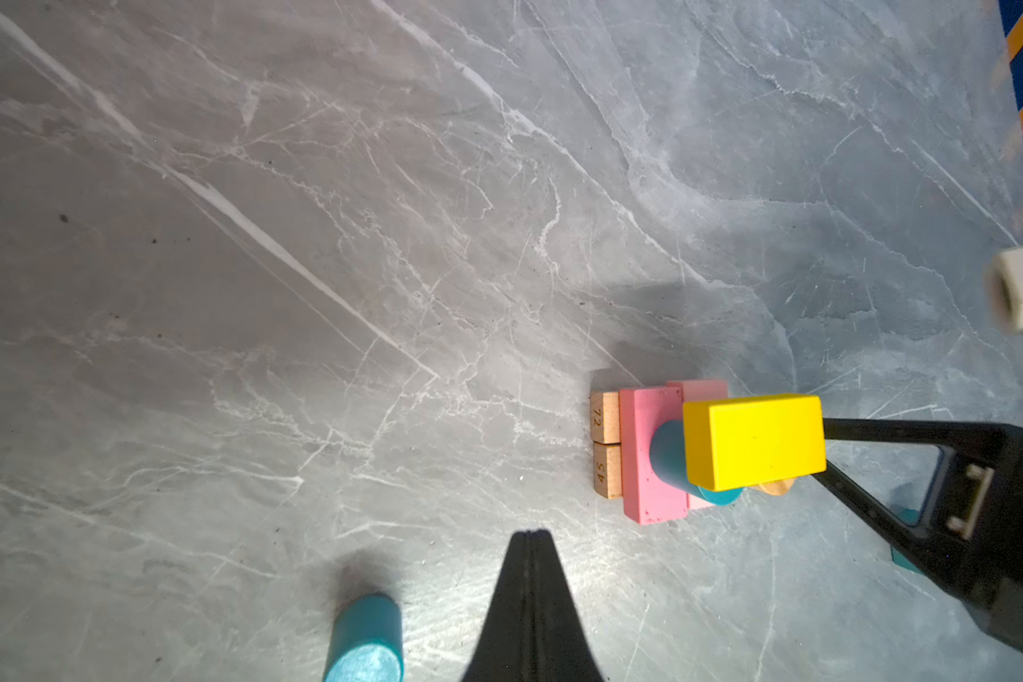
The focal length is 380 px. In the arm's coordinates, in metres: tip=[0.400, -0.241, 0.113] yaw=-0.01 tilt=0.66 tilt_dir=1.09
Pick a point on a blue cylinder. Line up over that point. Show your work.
Blue cylinder: at (365, 643)
Going straight down, the gripper lands at: (461, 468)
Error right in the image ≈ -0.039 m
Error up in the image ≈ -0.050 m
Image right, in the arm's axes = (cos(yaw), sin(yaw)) = (cos(-0.01), sin(-0.01)) = (1.000, -0.010)
Image up, in the arm's axes = (-sin(yaw), cos(yaw)) = (0.010, 1.000)
Move = error right · image right + error up · image up = -0.039 · (1.000, -0.010) + (-0.050) · (0.010, 1.000) = (-0.040, -0.050) m
Goal = tip + move = (0.400, -0.241) + (-0.040, -0.050) = (0.360, -0.291) m
Length of the move = √((-0.040)² + (-0.050)²) = 0.064 m
Lined up already (within 0.02 m)? 0.064 ≥ 0.02, so no
